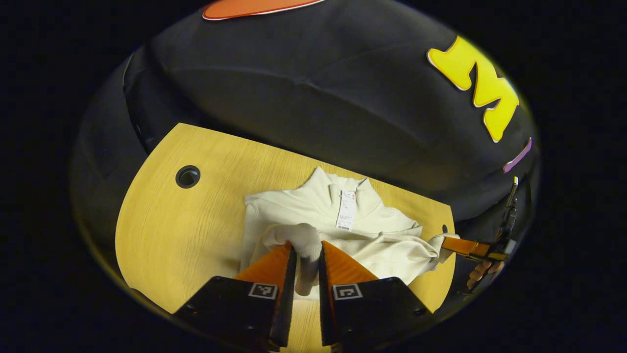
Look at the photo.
dist the surface at <399, 113> to the surface at <405, 133>? Give it in cm. A rough figure will do. Reply in plain English.
The 3D distance between the surface at <399, 113> and the surface at <405, 133> comes to 5 cm.
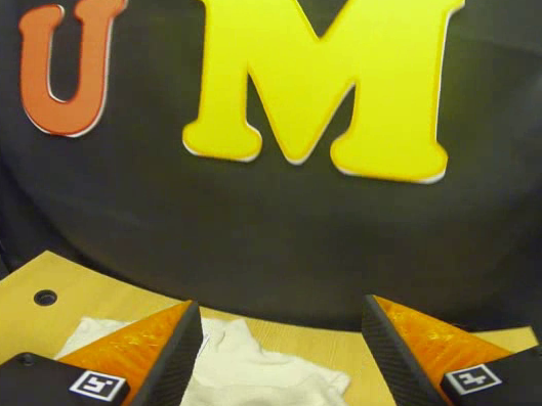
dist the surface at <148, 96> to the surface at <266, 100>? Give it in cm. A rough figure will do. Reply in plain English.
The 3D distance between the surface at <148, 96> and the surface at <266, 100> comes to 20 cm.
